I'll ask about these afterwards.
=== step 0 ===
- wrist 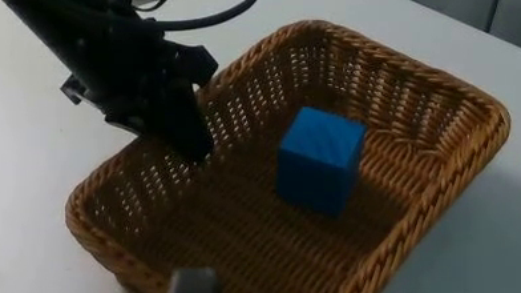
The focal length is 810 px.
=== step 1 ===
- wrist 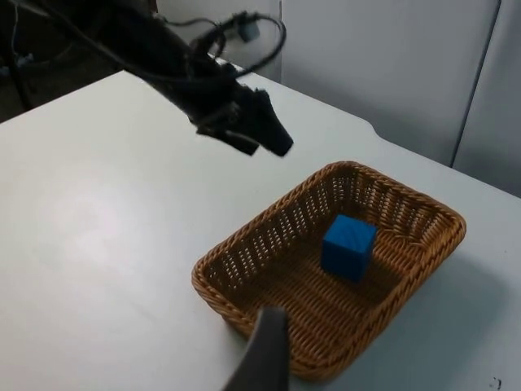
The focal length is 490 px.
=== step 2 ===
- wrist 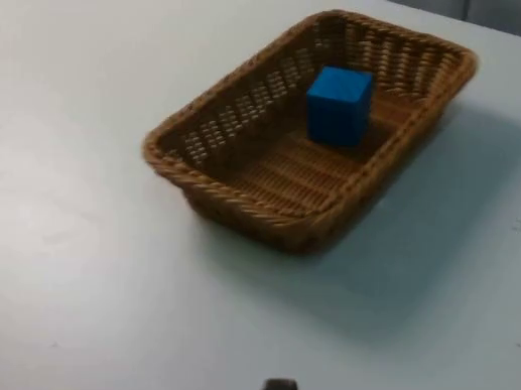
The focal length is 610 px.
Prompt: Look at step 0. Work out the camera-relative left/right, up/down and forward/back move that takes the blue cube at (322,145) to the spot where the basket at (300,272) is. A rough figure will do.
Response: 1 inch left, then 3 inches down, then 1 inch back.

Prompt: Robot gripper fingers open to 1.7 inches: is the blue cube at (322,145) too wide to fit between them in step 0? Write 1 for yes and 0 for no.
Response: 1

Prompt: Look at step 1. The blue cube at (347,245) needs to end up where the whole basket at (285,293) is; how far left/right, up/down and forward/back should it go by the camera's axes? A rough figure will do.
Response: 3 inches left, then 2 inches down, then 1 inch forward.

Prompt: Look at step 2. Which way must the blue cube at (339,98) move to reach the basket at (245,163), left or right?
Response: Left.

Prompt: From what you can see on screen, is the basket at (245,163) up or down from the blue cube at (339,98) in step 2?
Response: Down.

